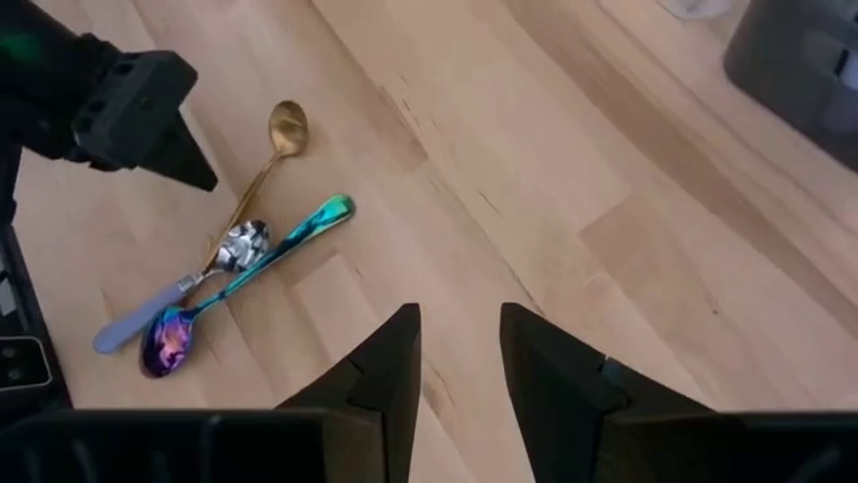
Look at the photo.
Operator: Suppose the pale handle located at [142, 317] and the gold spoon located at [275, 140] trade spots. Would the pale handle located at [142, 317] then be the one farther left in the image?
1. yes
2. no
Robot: 2
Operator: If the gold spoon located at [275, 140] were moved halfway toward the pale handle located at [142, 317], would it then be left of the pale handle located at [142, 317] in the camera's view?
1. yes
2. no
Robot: 2
